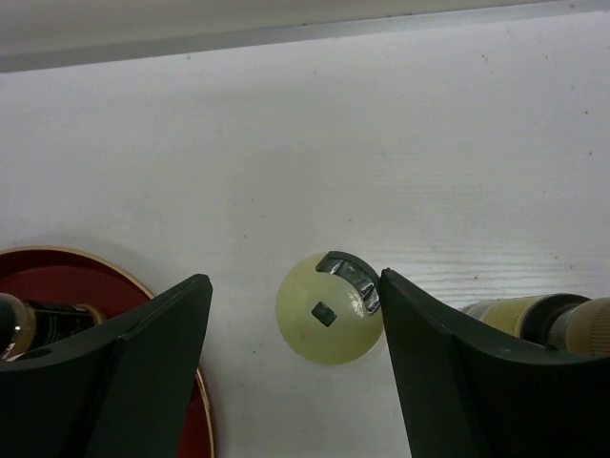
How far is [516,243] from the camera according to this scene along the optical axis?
0.252 meters

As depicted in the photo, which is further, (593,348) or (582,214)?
(582,214)

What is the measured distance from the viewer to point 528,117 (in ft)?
0.895

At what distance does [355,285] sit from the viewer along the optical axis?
15.4 centimetres

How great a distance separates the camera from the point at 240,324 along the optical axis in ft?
0.868

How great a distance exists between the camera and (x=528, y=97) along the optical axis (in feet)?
0.908

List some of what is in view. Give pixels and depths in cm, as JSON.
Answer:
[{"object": "cream-capped bottle", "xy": [324, 310], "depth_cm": 15.3}]

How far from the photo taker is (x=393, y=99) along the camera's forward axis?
29.3 centimetres

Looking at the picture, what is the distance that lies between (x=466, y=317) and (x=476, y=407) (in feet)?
0.110

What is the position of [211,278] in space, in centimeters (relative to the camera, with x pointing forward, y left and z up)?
(27.7, 7.1, -3.4)

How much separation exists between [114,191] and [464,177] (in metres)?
0.275

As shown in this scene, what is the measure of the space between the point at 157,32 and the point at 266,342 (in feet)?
0.984

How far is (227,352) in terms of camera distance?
261 millimetres

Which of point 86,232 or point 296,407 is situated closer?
point 296,407

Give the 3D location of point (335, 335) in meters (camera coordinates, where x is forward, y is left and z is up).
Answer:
(0.151, -0.011, -0.041)

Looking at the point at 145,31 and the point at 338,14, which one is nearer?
the point at 338,14

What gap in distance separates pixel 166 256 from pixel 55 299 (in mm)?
93

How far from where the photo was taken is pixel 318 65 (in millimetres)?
311
